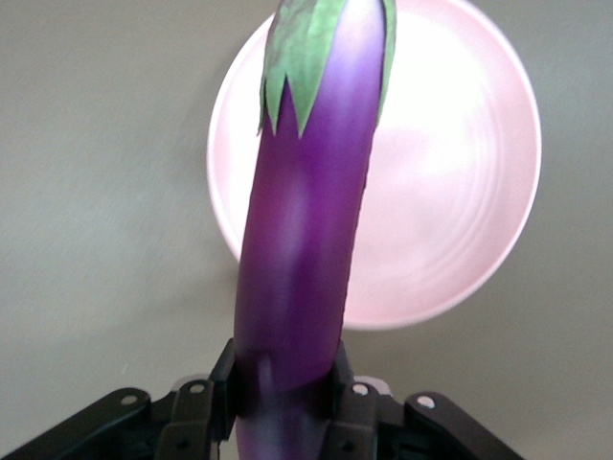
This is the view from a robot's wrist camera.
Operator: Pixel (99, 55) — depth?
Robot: The depth is 21.1 centimeters.
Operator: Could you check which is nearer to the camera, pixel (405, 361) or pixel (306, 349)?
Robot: Pixel (306, 349), I think.
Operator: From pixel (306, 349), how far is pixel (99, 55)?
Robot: Looks like 20.7 centimeters.
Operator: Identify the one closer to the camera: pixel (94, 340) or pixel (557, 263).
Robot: Pixel (94, 340) is the nearer one.
